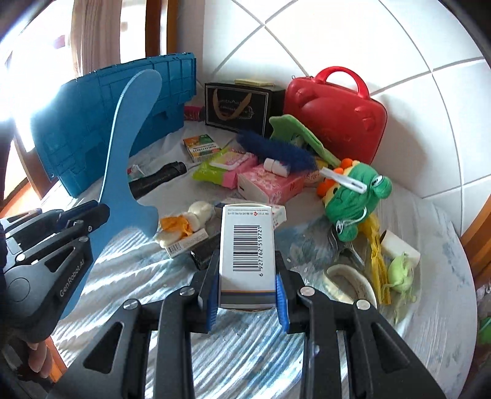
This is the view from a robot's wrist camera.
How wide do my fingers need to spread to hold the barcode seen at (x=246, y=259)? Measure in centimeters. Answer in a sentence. The true width of the barcode seen at (x=246, y=259) is 1.5cm.
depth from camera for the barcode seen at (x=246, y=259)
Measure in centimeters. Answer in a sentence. Measured from the camera, the barcode seen at (x=246, y=259) is 9.9cm away.
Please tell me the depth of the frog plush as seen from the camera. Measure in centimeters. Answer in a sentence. In this image, the depth of the frog plush is roughly 26.7cm.
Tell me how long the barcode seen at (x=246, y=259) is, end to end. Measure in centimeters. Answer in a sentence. The longest visible dimension of the barcode seen at (x=246, y=259) is 2.6cm.
